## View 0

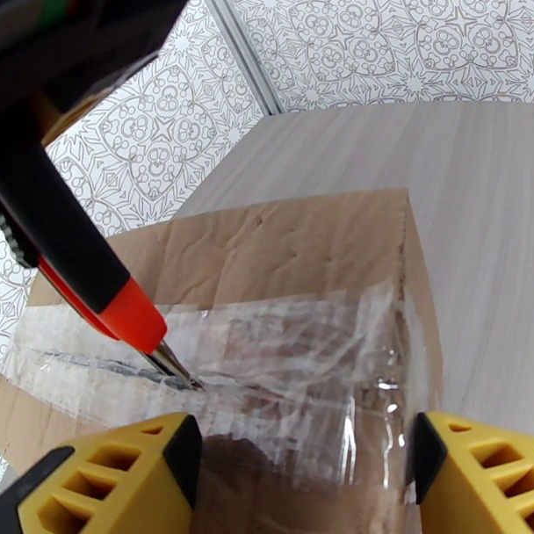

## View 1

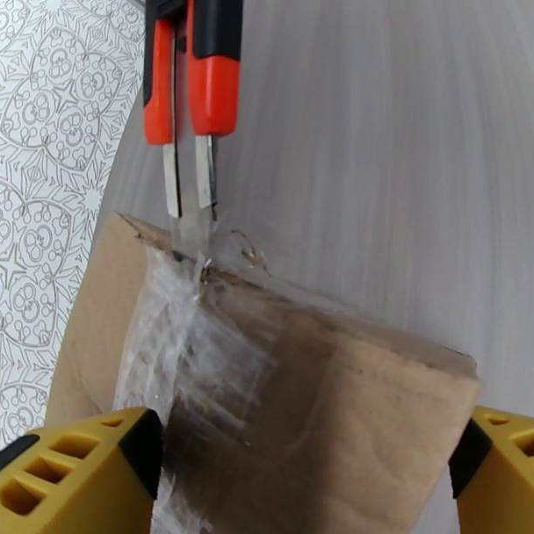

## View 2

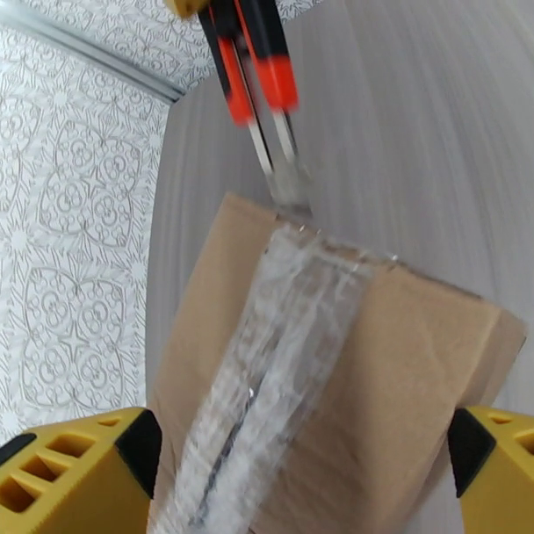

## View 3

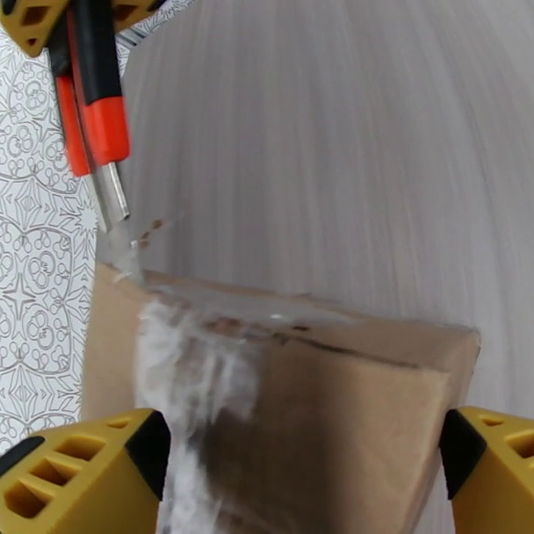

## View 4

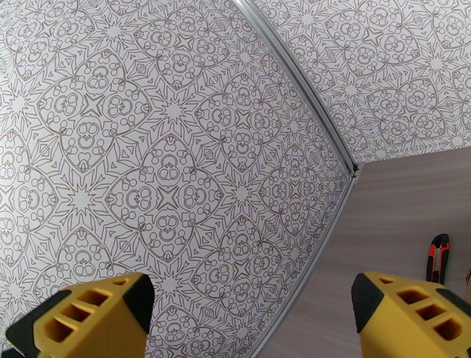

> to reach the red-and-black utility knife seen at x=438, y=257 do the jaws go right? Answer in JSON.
{"estimate": true}
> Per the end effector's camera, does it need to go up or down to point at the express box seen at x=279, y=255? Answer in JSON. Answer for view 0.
{"estimate": "up"}
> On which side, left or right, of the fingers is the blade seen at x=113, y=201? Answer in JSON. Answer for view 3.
{"estimate": "left"}
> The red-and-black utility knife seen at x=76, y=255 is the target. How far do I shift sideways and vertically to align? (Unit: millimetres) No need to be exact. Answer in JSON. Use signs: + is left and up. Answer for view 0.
{"left_mm": 50, "up_mm": 53}
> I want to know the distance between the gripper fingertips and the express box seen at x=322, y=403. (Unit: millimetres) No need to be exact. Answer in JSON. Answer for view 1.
{"estimate_mm": 22}
